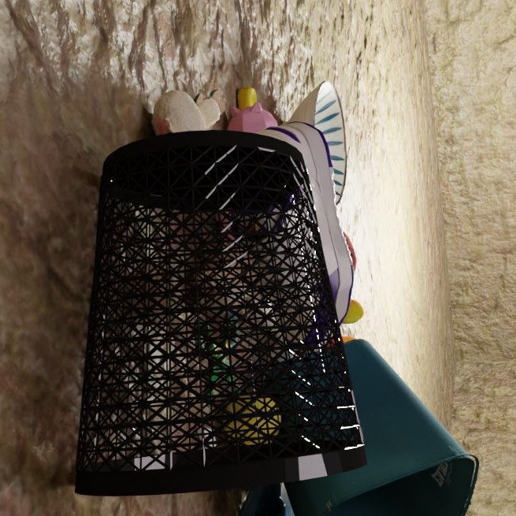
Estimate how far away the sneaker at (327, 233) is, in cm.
73.3
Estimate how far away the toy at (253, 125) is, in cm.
82.5
